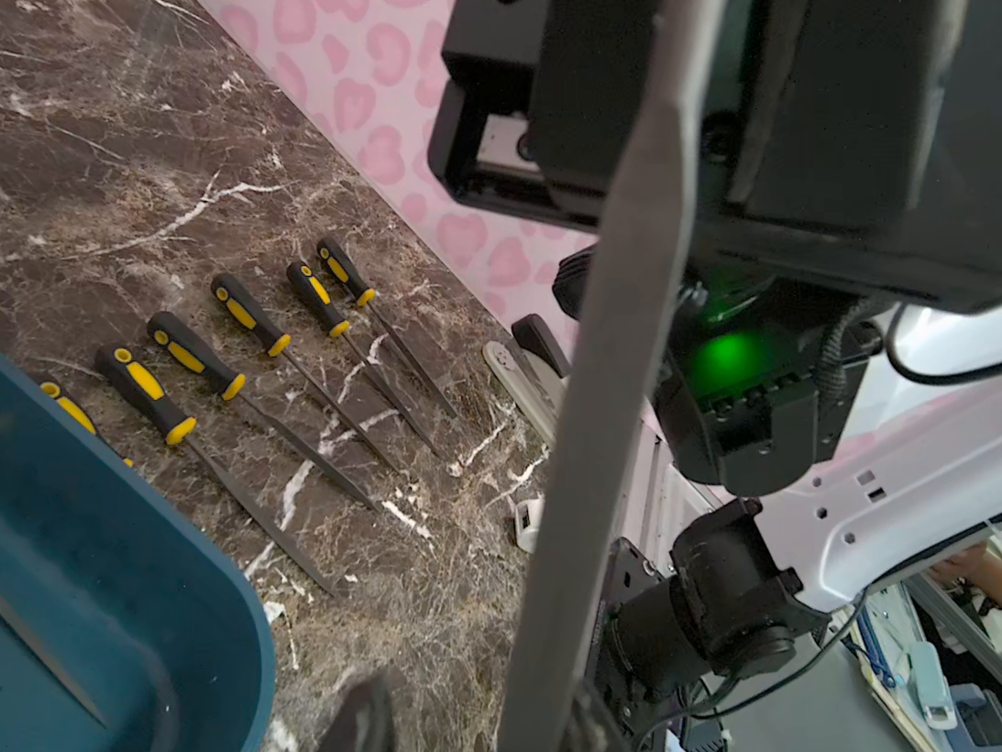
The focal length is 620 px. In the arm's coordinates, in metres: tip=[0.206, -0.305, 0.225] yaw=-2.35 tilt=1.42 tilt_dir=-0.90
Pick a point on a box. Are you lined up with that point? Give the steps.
Box: pixel (222, 606)
Spot straight below the gripper: below the picture
Error right in the picture ≈ -0.001 m
Error up in the picture ≈ 0.095 m
Picture right, in the arm's axes = (cos(yaw), sin(yaw)) = (cos(-2.35), sin(-2.35)) = (-0.703, -0.711)
Picture up, in the arm's axes = (-sin(yaw), cos(yaw)) = (0.711, -0.703)
Move = error right × picture right + error up × picture up = -0.001 × (-0.703, -0.711) + 0.095 × (0.711, -0.703) = (0.068, -0.066) m
Target = tip + move = (0.206, -0.305) + (0.068, -0.066) = (0.274, -0.371) m
Length of the move = √(0.068² + (-0.066)²) = 0.095 m
Lined up (within 0.02 m)? 0.095 ≥ 0.02, so no
